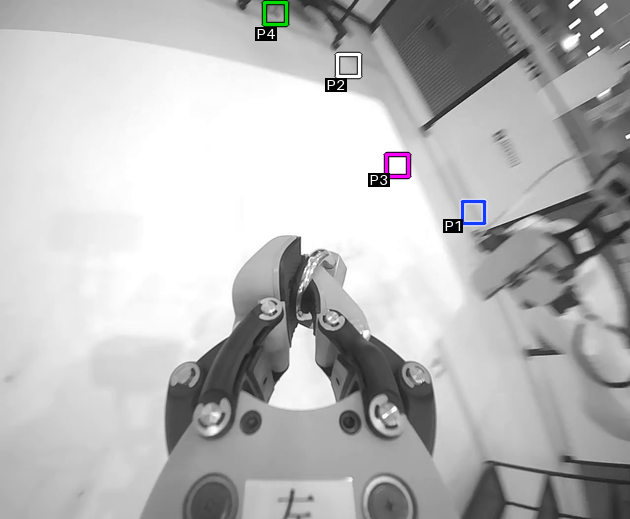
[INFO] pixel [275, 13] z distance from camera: 1.77 m
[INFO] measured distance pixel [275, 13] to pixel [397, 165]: 2.17 m
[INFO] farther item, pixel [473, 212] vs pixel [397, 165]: pixel [473, 212]
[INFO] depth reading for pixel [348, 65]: 2.20 m
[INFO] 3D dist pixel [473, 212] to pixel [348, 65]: 2.08 m
